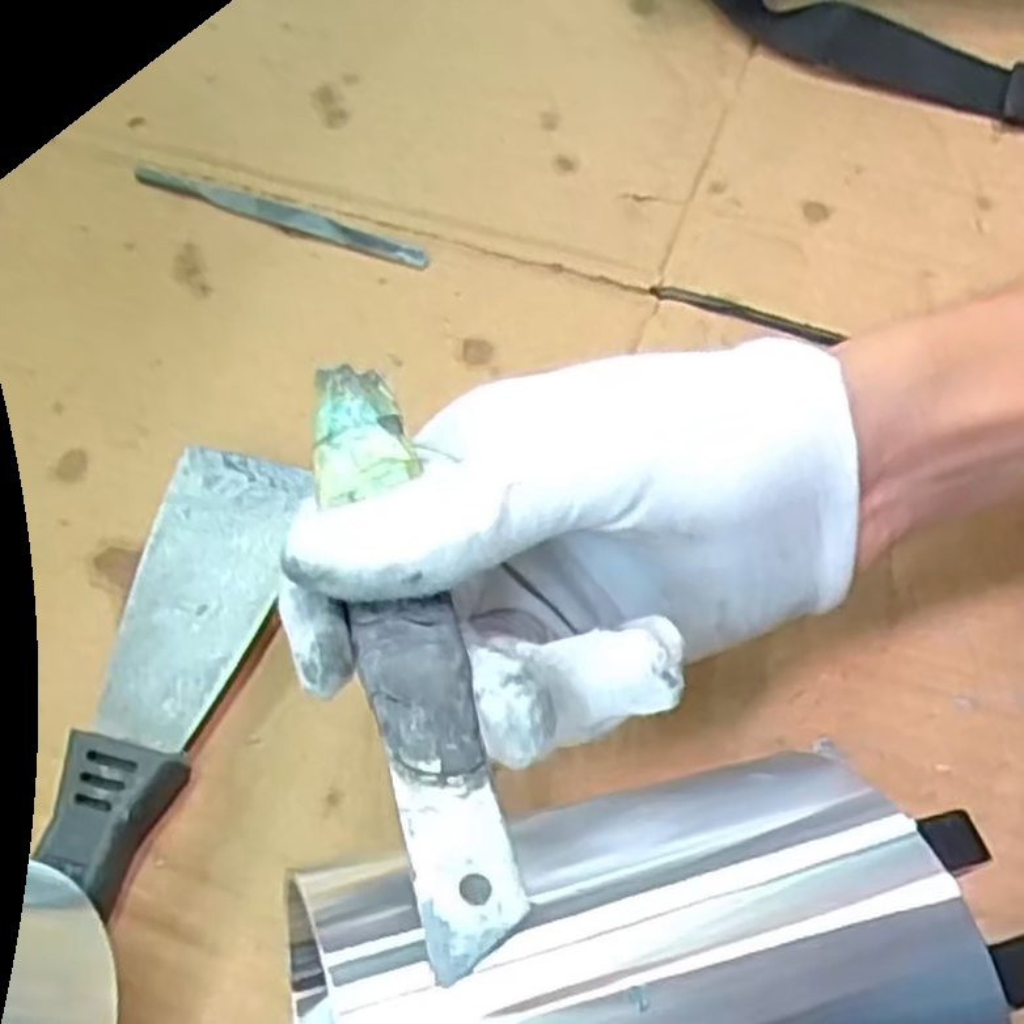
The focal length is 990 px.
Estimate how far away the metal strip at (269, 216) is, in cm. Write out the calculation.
Edges: (136, 168), (430, 262)
Real size across the line of sight ≈ 11.5 cm
Size in pixels = √((430 - 136)² + (262 - 168)²) = 309 px
Depth = focal length · real size / size in pixels = 990 · 11.5 / 309 = 36.8 cm
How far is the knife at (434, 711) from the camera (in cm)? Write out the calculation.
Edges: (341, 367), (483, 955)
Real size across the line of sight ≈ 11.8 cm
Size in pixels = √((483 - 341)² + (955 - 367)²) = 605 px
Depth = focal length · real size / size in pixels = 990 · 11.8 / 605 = 19.3 cm
